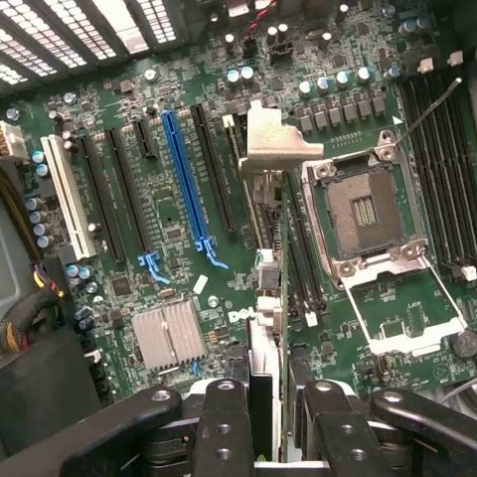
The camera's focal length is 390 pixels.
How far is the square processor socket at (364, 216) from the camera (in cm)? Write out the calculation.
Physical span: about 5.9 cm
Edges: (355, 172), (373, 253)
Apparent span = sqrt((373 - 355)^2 + (253 - 172)^2) = 83 px
Depth = focal length * physical span / apparent span = 390 * 5.9 / 83 = 27.7 cm
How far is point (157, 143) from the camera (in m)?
0.27
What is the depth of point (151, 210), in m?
0.28
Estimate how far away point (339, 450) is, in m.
0.08
